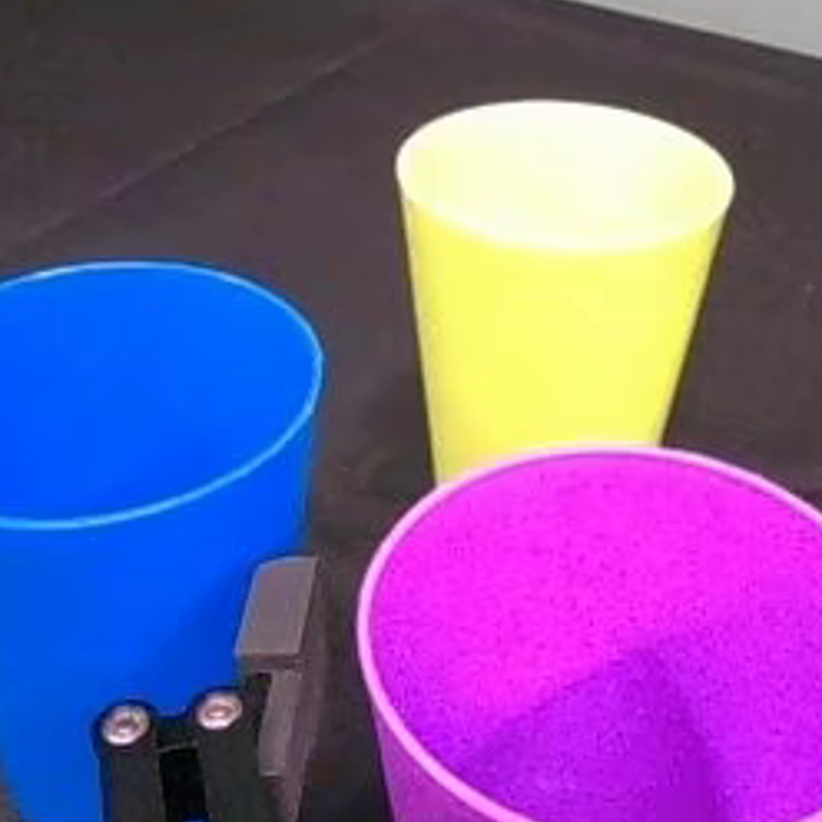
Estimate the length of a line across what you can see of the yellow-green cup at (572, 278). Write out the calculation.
True span ≈ 5.4 cm
Edges: (416, 298), (709, 262)
Apparent span = √((709 − 416)² + (298 − 262)²) = 295 px
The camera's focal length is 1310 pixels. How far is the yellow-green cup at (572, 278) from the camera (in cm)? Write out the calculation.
Depth = focal length × true span / apparent span = 1310 × 5.4 / 295 = 24.0 cm
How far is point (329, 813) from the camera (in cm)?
21.8
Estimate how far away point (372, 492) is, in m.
0.289
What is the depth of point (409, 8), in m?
0.556
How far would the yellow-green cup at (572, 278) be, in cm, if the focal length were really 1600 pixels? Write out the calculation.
Depth = focal length × true span / apparent span = 1600 × 5.4 / 295 = 29.3 cm
